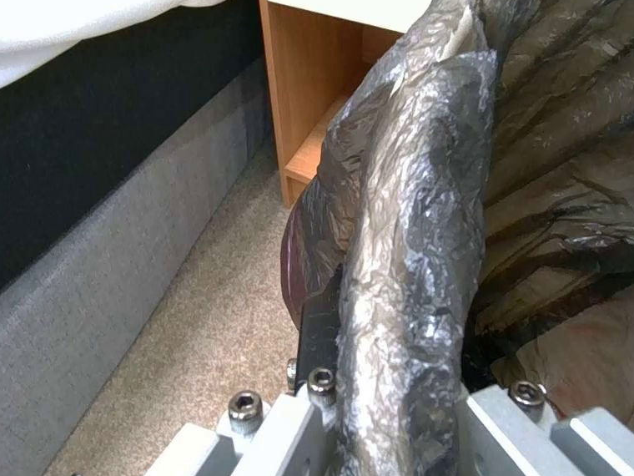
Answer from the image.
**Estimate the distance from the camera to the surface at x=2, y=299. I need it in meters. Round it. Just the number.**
0.33

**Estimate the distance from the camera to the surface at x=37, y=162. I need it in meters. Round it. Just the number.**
0.34

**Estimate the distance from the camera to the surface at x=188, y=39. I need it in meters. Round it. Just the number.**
0.44

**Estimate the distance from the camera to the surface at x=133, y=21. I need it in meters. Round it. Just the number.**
0.37

